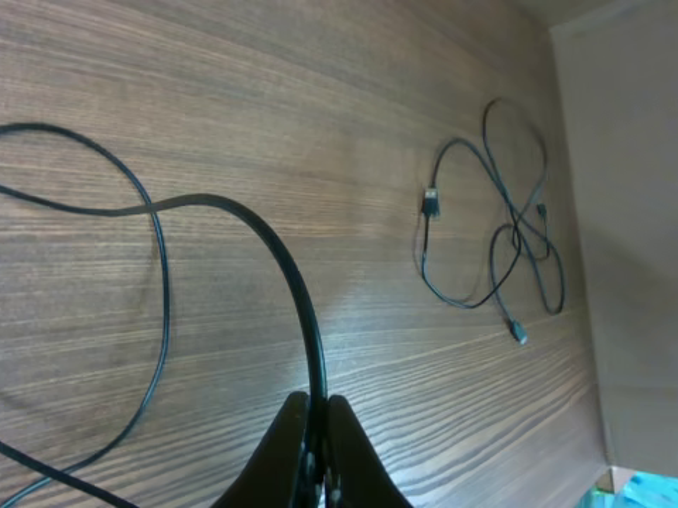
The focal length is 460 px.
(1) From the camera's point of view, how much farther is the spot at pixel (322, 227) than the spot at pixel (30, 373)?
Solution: 0.16 meters
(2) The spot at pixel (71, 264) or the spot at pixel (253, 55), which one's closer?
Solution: the spot at pixel (71, 264)
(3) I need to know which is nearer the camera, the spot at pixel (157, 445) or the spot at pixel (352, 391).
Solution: the spot at pixel (157, 445)
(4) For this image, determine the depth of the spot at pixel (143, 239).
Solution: 0.29 meters
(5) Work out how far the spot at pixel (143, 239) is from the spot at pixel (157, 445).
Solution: 0.13 meters
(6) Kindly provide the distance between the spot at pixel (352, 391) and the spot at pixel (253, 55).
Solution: 0.29 meters
